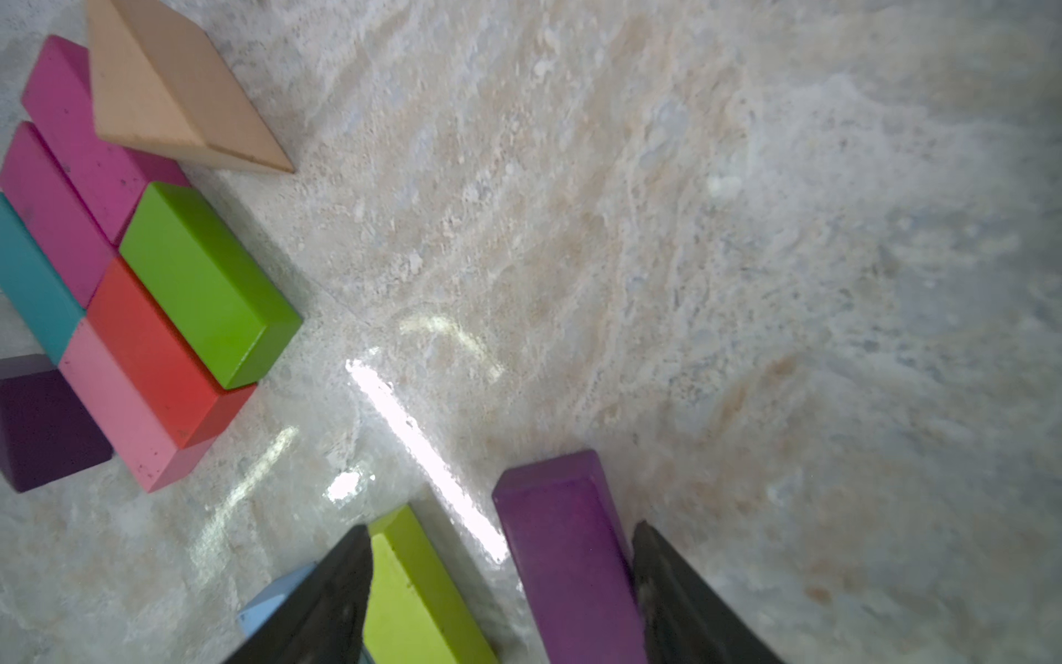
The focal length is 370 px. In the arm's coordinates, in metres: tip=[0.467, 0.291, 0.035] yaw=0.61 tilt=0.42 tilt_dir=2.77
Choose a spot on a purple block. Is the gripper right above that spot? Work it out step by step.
Purple block: pixel (569, 564)
Going straight down, the gripper lands at: (512, 536)
Offset right in the image ≈ 0.015 m
Offset up in the image ≈ -0.004 m
Image right, in the arm's axes = (cos(yaw), sin(yaw)) = (cos(0.61), sin(0.61)) = (0.820, 0.573)
Image up, in the arm's axes = (-sin(yaw), cos(yaw)) = (-0.573, 0.820)
Move = offset right * image right + offset up * image up = 0.015 * (0.820, 0.573) + (-0.004) * (-0.573, 0.820) = (0.015, 0.005) m
New position = tip + move = (0.467, 0.291) + (0.015, 0.005) = (0.482, 0.296) m
Distance to move = sqrt(0.015^2 + 0.005^2) = 0.016 m
Lined up (within 0.02 m)? 0.016 < 0.02, so yes
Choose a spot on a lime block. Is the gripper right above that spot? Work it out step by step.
Lime block: pixel (414, 586)
Going straight down, the gripper lands at: (512, 536)
Offset right in the image ≈ -0.030 m
Offset up in the image ≈ -0.023 m
Image right, in the arm's axes = (cos(yaw), sin(yaw)) = (cos(0.61), sin(0.61)) = (0.820, 0.573)
Image up, in the arm's axes = (-sin(yaw), cos(yaw)) = (-0.573, 0.820)
Move = offset right * image right + offset up * image up = -0.030 * (0.820, 0.573) + (-0.023) * (-0.573, 0.820) = (-0.011, -0.036) m
New position = tip + move = (0.467, 0.291) + (-0.011, -0.036) = (0.456, 0.255) m
Distance to move = sqrt((-0.011)^2 + (-0.036)^2) = 0.038 m
Lined up (within 0.02 m)? 0.038 >= 0.02, so no
